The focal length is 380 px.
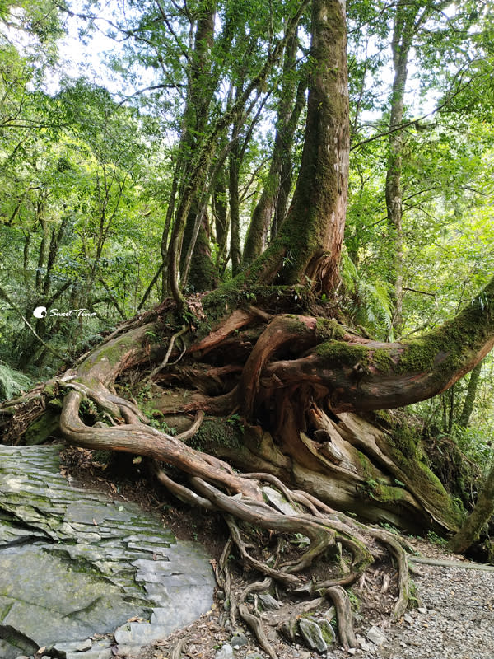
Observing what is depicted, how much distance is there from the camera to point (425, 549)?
17.6 ft

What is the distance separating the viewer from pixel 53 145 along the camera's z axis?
12.3m

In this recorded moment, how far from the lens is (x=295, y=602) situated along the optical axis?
10.4 ft

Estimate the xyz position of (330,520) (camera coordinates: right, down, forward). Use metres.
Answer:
(0.86, 1.96, 3.95)

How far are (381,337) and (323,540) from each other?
18.0ft

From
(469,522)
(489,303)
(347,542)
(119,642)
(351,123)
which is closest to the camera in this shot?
(119,642)

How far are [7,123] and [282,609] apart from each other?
40.8 ft

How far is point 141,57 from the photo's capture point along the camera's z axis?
601 centimetres

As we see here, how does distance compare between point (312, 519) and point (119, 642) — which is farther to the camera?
point (312, 519)

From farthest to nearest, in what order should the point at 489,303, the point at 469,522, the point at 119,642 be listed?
the point at 469,522, the point at 489,303, the point at 119,642

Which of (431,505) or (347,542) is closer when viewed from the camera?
(347,542)

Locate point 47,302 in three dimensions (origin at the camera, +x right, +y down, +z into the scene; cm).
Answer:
(-603, -81, 1160)

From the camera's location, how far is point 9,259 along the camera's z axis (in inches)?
450

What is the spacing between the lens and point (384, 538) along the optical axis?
4074 mm

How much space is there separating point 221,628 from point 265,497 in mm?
1426

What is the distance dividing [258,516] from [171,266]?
288 centimetres

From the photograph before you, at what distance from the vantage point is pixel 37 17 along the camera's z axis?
1009 cm

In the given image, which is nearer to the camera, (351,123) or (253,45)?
(253,45)

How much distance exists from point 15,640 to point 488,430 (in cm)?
1120

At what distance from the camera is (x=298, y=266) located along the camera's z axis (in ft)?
19.5

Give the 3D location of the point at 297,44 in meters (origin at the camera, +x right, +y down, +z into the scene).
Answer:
(1.10, -6.19, 8.36)

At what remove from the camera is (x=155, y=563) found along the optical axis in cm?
319

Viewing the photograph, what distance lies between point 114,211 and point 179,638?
847 centimetres
